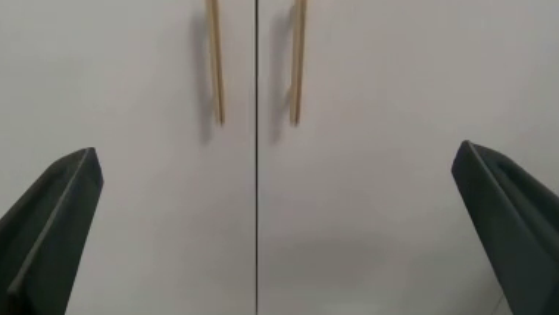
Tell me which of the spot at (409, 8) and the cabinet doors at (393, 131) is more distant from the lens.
cabinet doors at (393, 131)
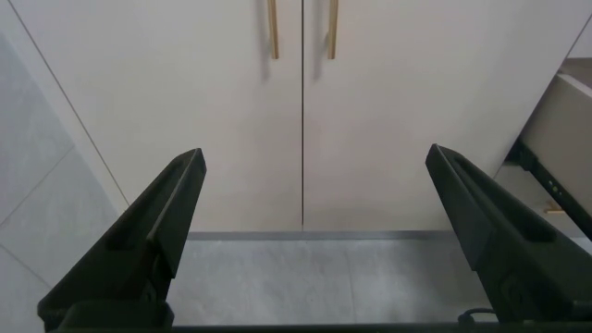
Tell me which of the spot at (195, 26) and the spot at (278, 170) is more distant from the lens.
spot at (278, 170)
